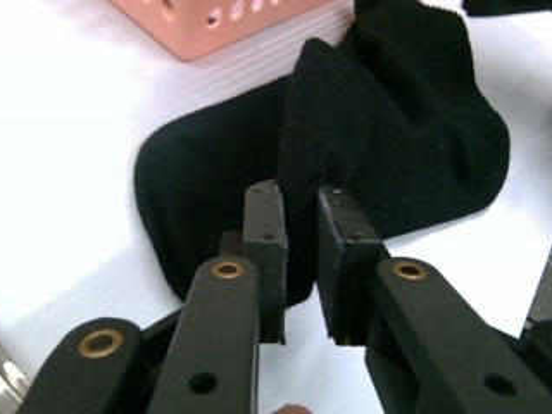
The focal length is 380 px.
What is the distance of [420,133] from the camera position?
0.574 ft

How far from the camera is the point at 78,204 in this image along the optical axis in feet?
0.413

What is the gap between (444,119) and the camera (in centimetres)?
18.7

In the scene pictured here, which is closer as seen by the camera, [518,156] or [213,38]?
[213,38]

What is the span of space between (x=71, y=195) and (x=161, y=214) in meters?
0.033

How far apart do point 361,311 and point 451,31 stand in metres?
0.227

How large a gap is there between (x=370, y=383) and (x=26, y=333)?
106 mm

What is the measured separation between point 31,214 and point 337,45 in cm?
17.8

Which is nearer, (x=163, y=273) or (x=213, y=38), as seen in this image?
(x=163, y=273)

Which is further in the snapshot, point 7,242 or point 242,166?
point 242,166

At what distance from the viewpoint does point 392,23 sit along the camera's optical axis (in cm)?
22.9

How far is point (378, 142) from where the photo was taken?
0.540 feet

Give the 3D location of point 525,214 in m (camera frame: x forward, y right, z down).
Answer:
(0.192, 0.124, 0.004)

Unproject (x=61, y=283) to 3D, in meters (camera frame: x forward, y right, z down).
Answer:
(0.111, -0.066, 0.024)

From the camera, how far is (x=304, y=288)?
0.104 m

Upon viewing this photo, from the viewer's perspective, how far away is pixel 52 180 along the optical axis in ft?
0.418

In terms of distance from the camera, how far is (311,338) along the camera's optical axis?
12.6cm
